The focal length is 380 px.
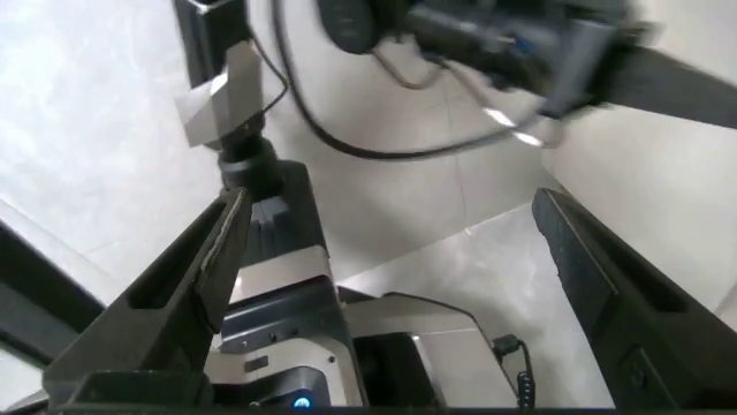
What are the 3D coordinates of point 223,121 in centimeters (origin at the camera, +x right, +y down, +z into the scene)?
(-22.8, -13.5, 60.0)

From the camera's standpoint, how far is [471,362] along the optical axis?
0.764 metres

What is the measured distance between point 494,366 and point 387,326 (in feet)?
0.741

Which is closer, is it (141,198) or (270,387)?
(270,387)

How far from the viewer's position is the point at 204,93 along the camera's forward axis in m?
0.566

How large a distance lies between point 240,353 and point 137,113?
1.780 feet

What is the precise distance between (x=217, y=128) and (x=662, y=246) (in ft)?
2.446

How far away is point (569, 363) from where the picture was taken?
0.710 meters

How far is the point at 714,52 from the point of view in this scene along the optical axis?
1.302 feet

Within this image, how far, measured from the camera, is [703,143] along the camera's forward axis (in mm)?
459

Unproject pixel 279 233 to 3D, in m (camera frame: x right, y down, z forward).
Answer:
(-0.153, 0.048, 0.659)

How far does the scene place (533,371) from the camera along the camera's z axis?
2.392ft

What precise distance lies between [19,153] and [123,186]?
0.191m

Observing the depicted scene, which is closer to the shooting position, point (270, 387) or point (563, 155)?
point (270, 387)

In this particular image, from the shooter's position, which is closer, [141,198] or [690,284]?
[690,284]

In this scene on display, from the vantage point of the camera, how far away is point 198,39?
51.4 centimetres

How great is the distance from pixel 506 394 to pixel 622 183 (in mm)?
440

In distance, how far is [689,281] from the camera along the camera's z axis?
57.6 centimetres

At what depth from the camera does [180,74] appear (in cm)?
72.5

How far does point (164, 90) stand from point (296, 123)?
0.888ft

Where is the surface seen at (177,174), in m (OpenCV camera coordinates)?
(-0.435, -0.072, 0.864)
